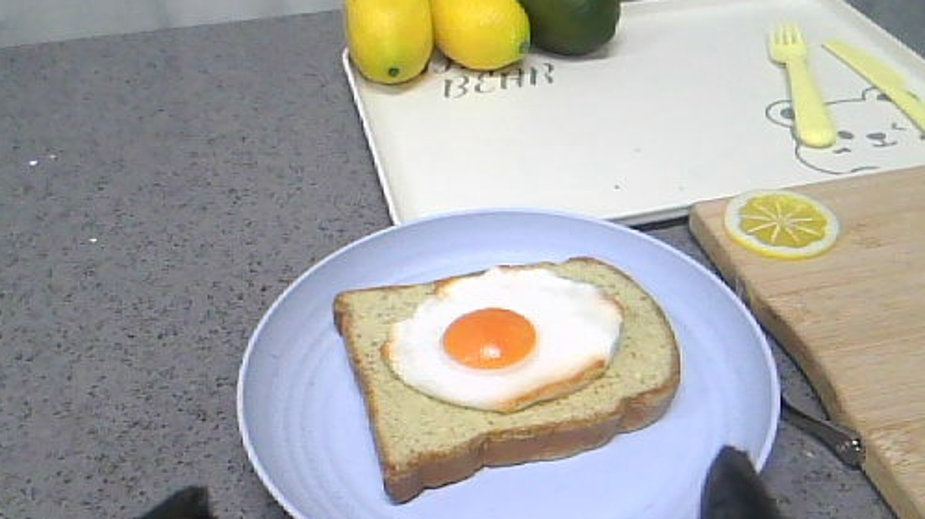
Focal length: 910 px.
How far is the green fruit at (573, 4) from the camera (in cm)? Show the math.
True size ~ 6.6 cm
Endpoints: (521, 4), (618, 4)
Size in the image = 618 - 521 = 97 px
Depth = focal length * true size / size in the image = 910 * 6.6 / 97 = 61.9 cm
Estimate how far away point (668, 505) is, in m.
0.36
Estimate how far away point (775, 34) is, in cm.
66.0
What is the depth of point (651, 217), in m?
0.50
